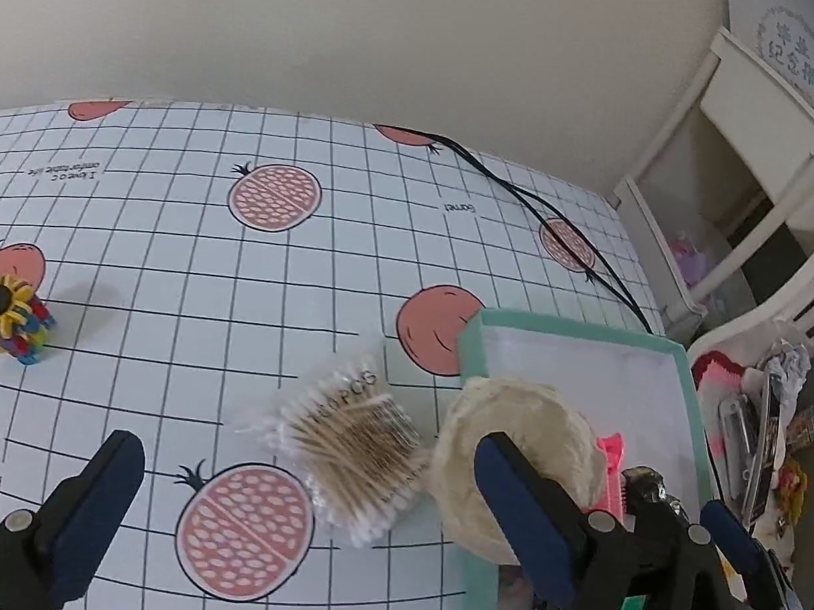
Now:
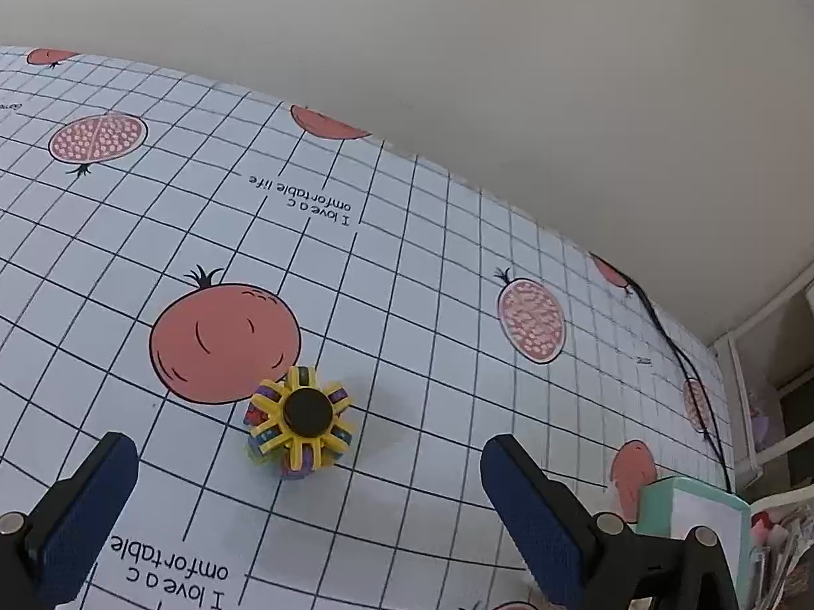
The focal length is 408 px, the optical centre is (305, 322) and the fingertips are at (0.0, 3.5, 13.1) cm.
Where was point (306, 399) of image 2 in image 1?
out of view
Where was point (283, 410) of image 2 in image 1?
out of view
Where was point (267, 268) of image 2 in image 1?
[30, 228]
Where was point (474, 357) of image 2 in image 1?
[192, 242]
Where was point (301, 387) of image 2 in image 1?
out of view
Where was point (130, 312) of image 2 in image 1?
out of view
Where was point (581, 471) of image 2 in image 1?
[339, 323]
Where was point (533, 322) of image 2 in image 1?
[273, 198]
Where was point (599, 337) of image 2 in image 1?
[376, 195]
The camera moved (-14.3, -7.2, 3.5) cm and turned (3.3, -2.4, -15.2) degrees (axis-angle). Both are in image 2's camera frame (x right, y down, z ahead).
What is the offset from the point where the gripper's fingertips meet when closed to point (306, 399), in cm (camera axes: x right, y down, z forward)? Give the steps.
In image 1: out of view, so can't triangulate
Estimated depth ≈ 13.7 cm
Right of the camera = (x - centre x) * depth / focal length = (306 - 305) * 13.7 / 408 = 0.0 cm
Down from the camera = (y - centre y) * depth / focal length = (399 - 322) * 13.7 / 408 = 2.6 cm
Offset = (right, down, depth) - fingertips = (0.0, 2.6, 13.7) - (0.0, 3.5, 13.1) = (0.0, -0.9, 0.6) cm
Between the fingers? maybe
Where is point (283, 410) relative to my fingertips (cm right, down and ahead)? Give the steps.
In image 1: out of view, so can't triangulate
Estimated depth ≈ 13.4 cm
Right of the camera = (x - centre x) * depth / focal length = (283 - 305) * 13.4 / 408 = -0.7 cm
Down from the camera = (y - centre y) * depth / focal length = (410 - 322) * 13.4 / 408 = 2.9 cm
Offset = (right, down, depth) - fingertips = (-0.7, 2.9, 13.4) - (0.0, 3.5, 13.1) = (-0.7, -0.6, 0.3) cm
Between the fingers? yes
